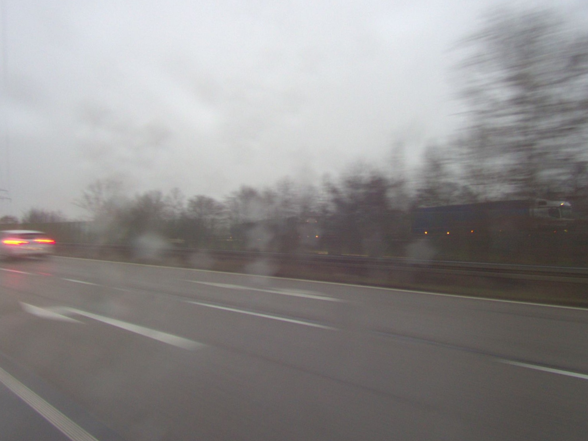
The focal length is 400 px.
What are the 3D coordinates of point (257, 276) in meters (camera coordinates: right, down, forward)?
(-1.12, 1.68, 12.03)

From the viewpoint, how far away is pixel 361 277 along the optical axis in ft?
37.4

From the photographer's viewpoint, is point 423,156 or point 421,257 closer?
point 421,257

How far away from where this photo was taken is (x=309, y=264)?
12.0m

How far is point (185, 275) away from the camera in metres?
12.7

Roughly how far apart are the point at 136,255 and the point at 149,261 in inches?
90.2

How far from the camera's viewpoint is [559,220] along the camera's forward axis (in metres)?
12.4

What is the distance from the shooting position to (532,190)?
13089mm

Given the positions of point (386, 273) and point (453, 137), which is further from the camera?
point (453, 137)

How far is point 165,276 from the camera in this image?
12.7 meters

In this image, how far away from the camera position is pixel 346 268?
36.5ft

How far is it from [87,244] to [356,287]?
57.6 feet

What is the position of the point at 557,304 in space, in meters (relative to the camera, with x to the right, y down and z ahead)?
(4.87, 1.52, 7.47)

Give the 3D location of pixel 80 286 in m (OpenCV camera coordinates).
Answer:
(-5.57, 1.67, 10.13)

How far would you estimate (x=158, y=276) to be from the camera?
12.5m

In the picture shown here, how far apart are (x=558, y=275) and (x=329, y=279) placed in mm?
5177

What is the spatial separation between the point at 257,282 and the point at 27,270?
33.0ft

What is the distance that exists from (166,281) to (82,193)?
182ft

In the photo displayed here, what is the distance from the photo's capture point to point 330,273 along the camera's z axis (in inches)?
472

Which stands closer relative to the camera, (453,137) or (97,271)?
(97,271)

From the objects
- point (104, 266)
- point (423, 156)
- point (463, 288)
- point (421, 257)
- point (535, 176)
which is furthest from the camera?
point (423, 156)

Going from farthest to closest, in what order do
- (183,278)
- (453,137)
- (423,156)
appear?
(423,156) > (453,137) > (183,278)

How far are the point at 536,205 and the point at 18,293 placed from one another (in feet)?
51.5
